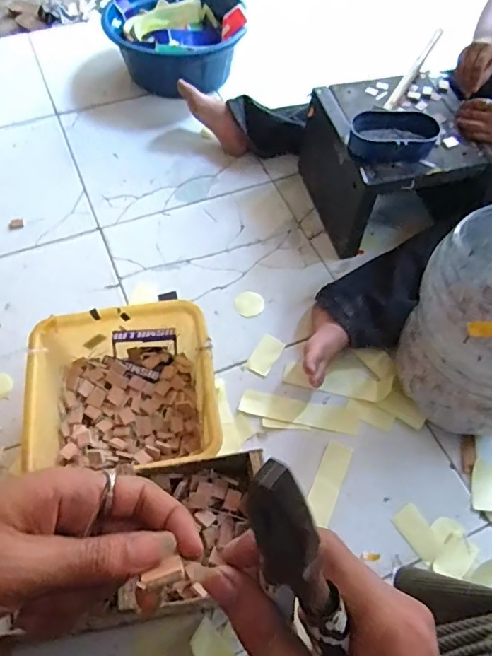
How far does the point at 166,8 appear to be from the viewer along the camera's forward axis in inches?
48.76

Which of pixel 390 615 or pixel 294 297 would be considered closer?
pixel 390 615

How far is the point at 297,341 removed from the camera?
0.906 metres

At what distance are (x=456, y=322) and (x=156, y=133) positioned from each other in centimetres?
85.9

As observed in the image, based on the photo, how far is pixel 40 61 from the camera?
1252 mm

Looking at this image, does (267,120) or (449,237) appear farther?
(267,120)

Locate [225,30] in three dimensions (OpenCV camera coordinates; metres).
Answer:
(-0.047, -0.691, 1.152)

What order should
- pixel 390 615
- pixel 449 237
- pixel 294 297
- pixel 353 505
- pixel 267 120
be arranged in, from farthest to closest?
1. pixel 267 120
2. pixel 294 297
3. pixel 353 505
4. pixel 449 237
5. pixel 390 615

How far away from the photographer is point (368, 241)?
1.033 metres

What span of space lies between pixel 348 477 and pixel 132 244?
1.980ft

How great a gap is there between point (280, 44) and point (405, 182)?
2.618 ft

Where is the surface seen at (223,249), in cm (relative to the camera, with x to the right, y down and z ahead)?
(-4.7, -16.0, 100.7)

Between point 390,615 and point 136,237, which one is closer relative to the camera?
point 390,615

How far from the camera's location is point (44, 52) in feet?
4.188

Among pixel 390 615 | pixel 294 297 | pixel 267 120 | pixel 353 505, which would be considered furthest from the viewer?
pixel 267 120

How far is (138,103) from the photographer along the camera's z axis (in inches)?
48.16

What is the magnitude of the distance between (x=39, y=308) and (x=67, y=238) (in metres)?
0.169

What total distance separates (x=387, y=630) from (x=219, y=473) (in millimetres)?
459

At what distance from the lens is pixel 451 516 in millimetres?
757

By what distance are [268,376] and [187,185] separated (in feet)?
1.556

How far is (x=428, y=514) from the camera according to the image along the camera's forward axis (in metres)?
0.755

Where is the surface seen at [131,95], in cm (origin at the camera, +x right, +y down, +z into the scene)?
(-28.5, -57.7, 123.4)

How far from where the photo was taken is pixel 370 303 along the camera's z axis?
85.8cm
